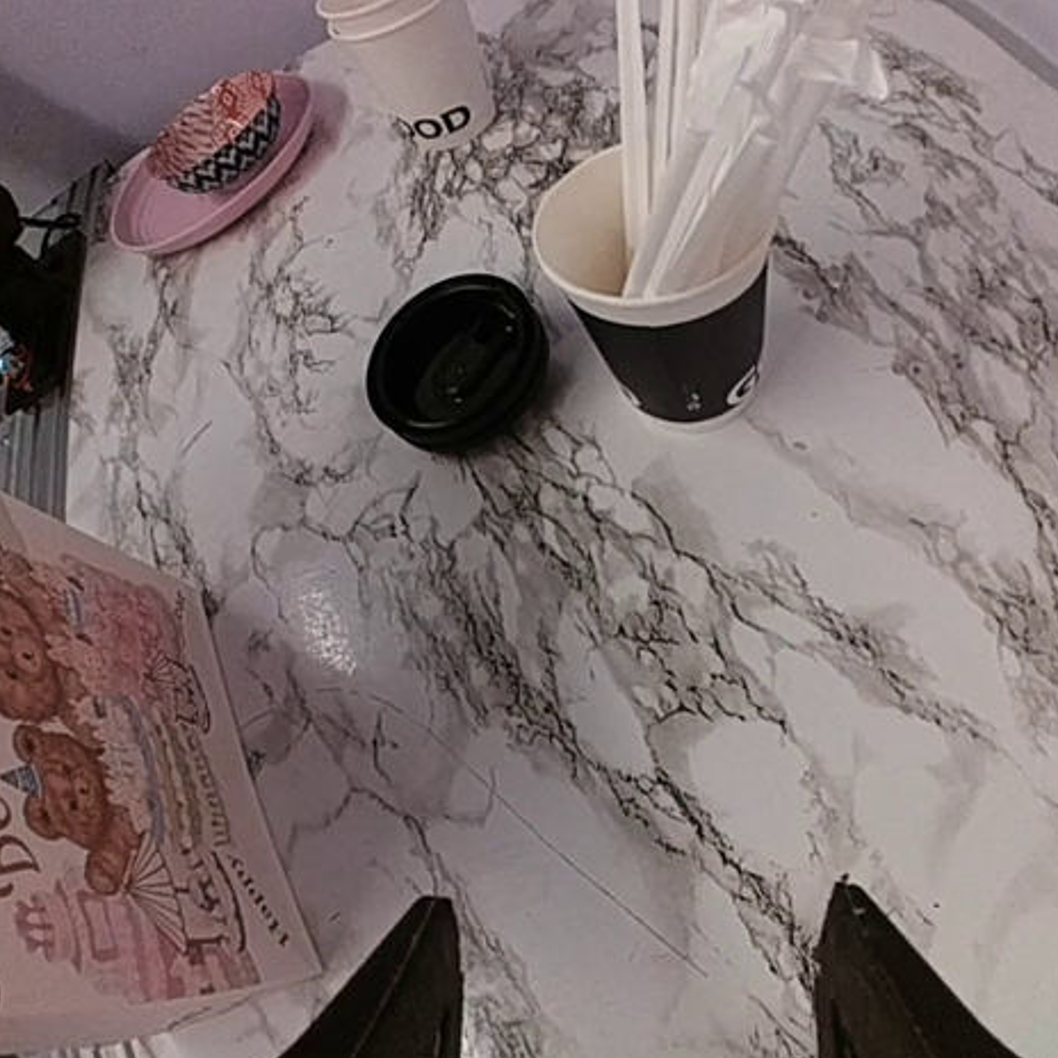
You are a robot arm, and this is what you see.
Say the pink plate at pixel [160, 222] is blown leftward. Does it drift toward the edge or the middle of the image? The edge
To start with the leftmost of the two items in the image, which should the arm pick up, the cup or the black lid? The black lid
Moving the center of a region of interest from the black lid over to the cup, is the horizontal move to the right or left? Right
